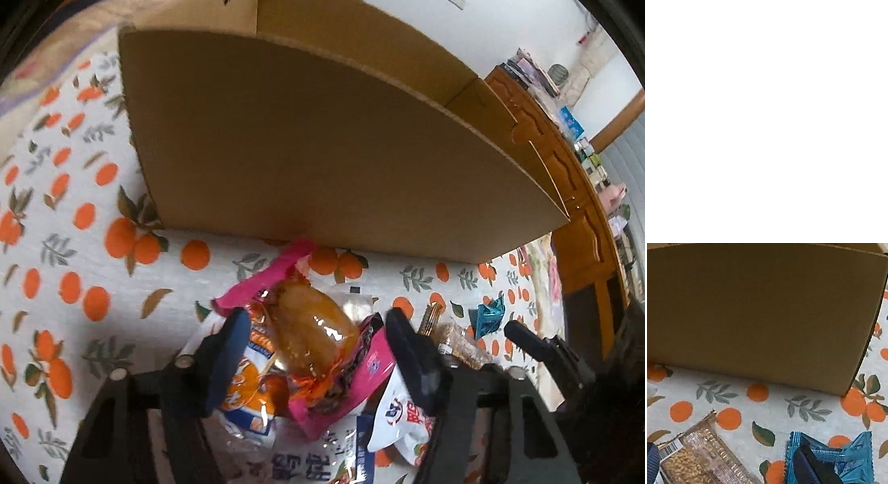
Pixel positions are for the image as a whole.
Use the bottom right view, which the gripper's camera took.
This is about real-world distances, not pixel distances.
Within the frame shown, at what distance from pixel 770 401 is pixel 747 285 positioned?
97 mm

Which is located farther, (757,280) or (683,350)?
(683,350)

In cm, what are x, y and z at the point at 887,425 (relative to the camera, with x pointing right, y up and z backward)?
(10.3, -4.8, -17.3)

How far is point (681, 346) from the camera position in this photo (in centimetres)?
18.7

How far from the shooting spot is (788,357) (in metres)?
0.17

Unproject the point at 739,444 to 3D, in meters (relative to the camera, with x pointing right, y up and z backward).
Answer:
(-0.020, -0.059, -0.163)

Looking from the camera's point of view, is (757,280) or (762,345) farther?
(762,345)

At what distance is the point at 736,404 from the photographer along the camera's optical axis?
0.19 metres

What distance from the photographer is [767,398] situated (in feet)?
0.63

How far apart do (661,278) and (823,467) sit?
144 millimetres

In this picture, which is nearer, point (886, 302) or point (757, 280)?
point (757, 280)

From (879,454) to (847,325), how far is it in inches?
3.95

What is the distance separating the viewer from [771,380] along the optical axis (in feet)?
0.65

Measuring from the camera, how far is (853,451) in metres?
0.14

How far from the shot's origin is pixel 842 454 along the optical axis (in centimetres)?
13.8

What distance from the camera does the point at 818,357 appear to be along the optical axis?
0.16m

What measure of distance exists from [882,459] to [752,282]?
0.15 metres
